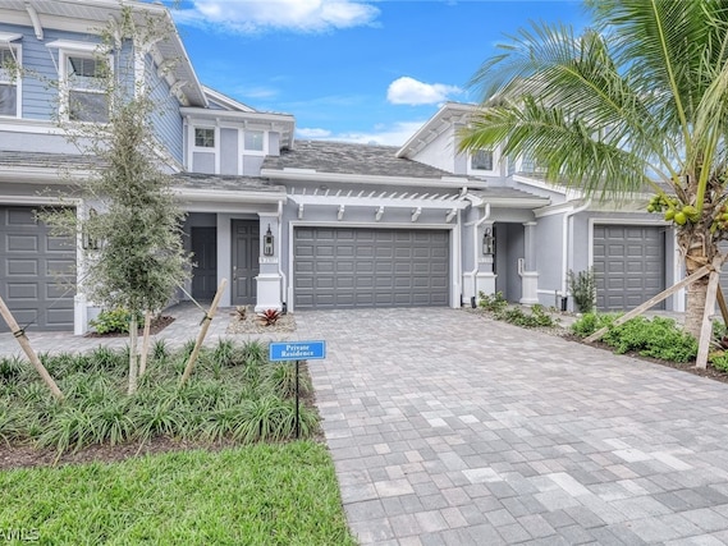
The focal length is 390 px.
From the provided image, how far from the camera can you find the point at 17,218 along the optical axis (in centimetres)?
743

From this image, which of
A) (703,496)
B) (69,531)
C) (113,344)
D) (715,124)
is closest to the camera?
(69,531)

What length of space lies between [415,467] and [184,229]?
37.3ft

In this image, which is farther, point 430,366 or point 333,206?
point 333,206

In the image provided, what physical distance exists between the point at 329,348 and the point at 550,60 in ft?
17.4

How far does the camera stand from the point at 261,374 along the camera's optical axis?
15.2 ft

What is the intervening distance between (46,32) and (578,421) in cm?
1167

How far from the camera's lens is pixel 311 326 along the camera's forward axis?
331 inches

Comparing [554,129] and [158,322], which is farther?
[158,322]

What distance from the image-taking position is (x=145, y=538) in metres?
2.06

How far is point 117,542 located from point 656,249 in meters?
13.6

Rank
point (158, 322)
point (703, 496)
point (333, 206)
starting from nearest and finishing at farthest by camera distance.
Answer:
point (703, 496) → point (158, 322) → point (333, 206)

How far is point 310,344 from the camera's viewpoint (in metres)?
3.22

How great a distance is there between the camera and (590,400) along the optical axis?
13.4 feet

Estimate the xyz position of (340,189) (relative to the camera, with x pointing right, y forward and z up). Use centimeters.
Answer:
(-69, 1149, 245)

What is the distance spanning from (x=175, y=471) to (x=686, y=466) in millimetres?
3600

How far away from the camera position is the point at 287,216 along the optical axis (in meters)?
10.5

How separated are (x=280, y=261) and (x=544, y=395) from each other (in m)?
7.59

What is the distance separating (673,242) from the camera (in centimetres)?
1113

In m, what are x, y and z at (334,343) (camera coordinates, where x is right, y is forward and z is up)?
(-0.52, 6.78, -1.22)

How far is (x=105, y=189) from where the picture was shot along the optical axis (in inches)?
149

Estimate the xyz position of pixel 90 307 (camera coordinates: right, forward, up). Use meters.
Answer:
(-5.39, 7.61, -0.68)
